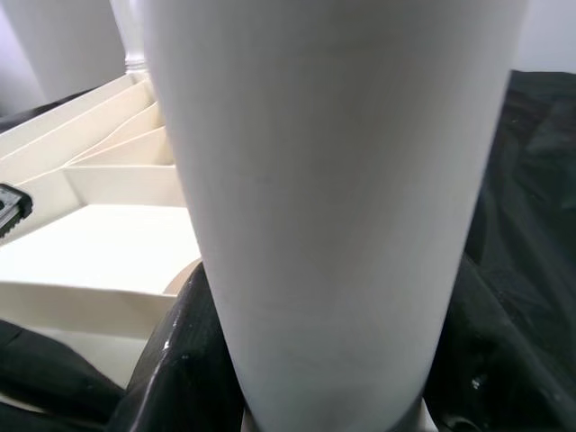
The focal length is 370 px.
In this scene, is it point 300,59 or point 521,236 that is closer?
point 300,59

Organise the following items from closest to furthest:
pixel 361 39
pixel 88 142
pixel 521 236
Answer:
pixel 361 39 < pixel 521 236 < pixel 88 142

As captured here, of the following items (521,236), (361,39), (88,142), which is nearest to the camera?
(361,39)

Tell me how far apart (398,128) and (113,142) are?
0.333m

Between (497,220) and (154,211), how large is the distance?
232 mm

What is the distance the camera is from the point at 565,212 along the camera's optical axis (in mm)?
248

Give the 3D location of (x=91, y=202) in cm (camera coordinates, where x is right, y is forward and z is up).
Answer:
(-14.3, 26.3, 0.7)

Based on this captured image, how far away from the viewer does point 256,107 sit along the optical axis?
0.040 m

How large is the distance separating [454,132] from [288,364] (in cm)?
3.9

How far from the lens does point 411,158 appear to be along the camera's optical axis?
4.5cm

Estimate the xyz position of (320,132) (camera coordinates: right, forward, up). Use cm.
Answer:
(0.4, 4.2, 0.9)

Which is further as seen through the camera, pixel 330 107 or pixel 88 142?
pixel 88 142

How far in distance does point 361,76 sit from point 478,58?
0.58 inches

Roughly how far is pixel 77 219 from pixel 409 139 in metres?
0.261

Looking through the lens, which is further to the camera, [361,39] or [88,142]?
[88,142]

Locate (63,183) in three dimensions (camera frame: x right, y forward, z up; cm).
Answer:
(-16.3, 26.1, 2.1)

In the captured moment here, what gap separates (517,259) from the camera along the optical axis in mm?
208

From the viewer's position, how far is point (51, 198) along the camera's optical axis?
25.7 centimetres

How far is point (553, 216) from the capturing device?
24.3 cm

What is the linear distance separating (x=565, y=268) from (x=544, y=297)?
0.031 meters

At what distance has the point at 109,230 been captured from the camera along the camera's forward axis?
0.782 ft

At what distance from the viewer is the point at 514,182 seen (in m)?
0.282

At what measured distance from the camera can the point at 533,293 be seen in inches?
7.33
